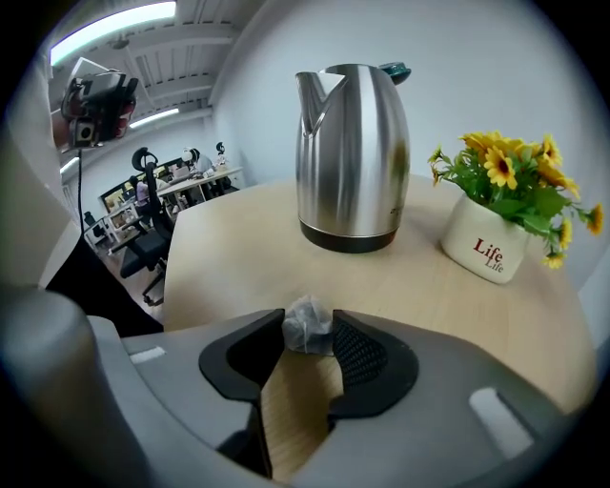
Query: Any steel teapot in view? (yes/no)
Result: yes
Query: Give me the depth of pixel <287, 222>. Measure in inches. Use a full sentence.
Result: The camera is separated from pixel <287, 222> by 9.9 in.
Query: How far away does pixel <373, 114> sit from the point where this was shot, in inches? Use a full sentence.
Result: From the look of it, pixel <373, 114> is 3.9 in from the camera.
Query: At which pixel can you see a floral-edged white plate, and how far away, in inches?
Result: The camera can't see the floral-edged white plate from here.
